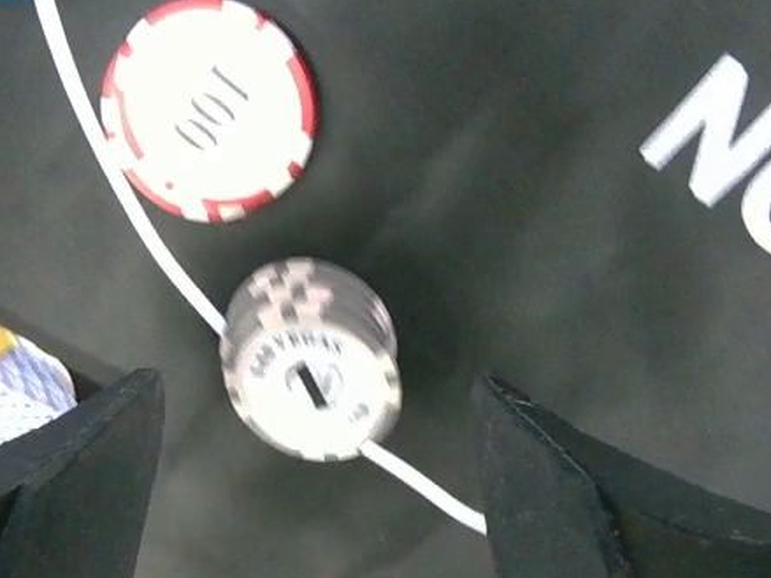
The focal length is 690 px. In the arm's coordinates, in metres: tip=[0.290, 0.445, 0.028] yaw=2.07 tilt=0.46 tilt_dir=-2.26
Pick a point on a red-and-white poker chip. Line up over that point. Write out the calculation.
Red-and-white poker chip: pixel (206, 104)
Spot straight below the gripper: (320, 377)
Offset right in the picture ≈ -0.023 m
Offset up in the picture ≈ 0.058 m
Picture right, in the arm's axes = (cos(yaw), sin(yaw)) = (cos(2.07), sin(2.07)) = (-0.479, 0.878)
Picture up, in the arm's axes = (-sin(yaw), cos(yaw)) = (-0.878, -0.479)
Move = offset right · picture right + offset up · picture up = -0.023 · (-0.479, 0.878) + 0.058 · (-0.878, -0.479) = (-0.040, -0.048) m
Target = tip + move = (0.290, 0.445) + (-0.040, -0.048) = (0.250, 0.397) m
Length of the move = √((-0.040)² + (-0.048)²) = 0.062 m
Lined up to begin with (within 0.02 m)? 0.062 ≥ 0.02, so no
